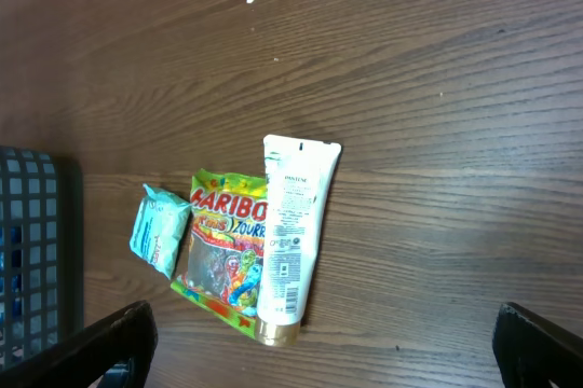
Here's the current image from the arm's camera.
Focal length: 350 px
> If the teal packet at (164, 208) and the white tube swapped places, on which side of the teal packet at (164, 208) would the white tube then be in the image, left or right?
left
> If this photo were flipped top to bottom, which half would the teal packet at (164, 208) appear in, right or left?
left
